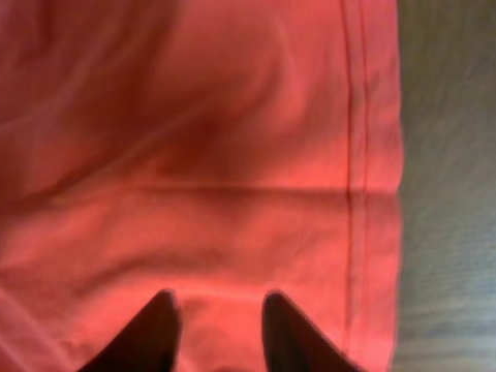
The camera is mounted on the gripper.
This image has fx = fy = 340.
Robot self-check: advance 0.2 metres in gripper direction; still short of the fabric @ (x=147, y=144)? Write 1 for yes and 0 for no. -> 0
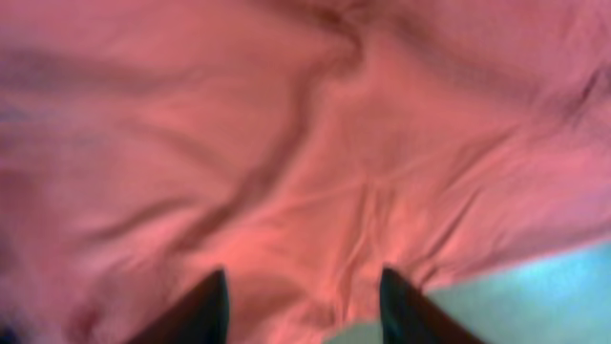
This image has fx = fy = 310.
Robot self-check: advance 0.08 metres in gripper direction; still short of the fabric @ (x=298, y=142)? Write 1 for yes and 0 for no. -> 1
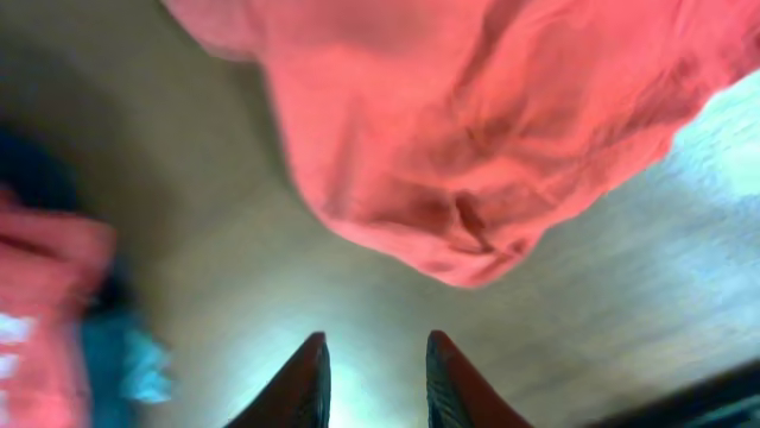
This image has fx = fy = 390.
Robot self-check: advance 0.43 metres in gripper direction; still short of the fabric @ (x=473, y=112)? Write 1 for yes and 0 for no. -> 0
